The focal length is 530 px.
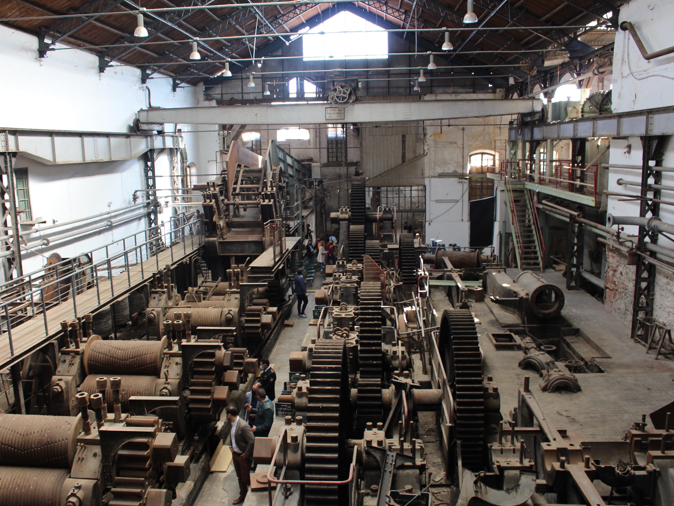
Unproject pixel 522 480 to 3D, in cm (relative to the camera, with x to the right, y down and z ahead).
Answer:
(167, 206, 485)

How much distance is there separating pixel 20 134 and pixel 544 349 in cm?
1280

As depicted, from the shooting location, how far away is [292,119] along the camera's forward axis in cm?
1873

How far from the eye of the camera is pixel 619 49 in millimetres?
12743

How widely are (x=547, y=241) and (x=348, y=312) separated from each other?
43.1 feet

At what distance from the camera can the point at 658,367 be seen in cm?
968

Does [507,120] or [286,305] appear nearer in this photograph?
[286,305]

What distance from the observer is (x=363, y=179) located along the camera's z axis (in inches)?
612

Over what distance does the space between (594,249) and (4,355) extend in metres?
16.0

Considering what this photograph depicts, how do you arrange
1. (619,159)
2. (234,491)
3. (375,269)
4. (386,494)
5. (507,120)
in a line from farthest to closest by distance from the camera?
(507,120)
(619,159)
(375,269)
(234,491)
(386,494)

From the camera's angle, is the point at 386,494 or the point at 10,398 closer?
the point at 386,494

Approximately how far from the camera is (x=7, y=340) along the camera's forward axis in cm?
794

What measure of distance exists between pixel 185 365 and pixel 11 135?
8.29 meters

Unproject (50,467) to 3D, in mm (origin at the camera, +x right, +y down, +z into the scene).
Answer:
(-2887, 2161, 5267)

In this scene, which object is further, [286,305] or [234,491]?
[286,305]

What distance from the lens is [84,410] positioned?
5339mm

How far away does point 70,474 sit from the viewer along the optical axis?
5.13m

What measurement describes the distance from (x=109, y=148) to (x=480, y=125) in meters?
15.5

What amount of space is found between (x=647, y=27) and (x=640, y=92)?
52.2 inches

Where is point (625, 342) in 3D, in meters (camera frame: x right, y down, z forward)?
(5.92, 1.83, 11.10)

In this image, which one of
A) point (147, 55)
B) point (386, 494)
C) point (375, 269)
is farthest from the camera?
point (147, 55)

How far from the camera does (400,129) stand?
26.5 m

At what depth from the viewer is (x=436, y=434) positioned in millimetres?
7496
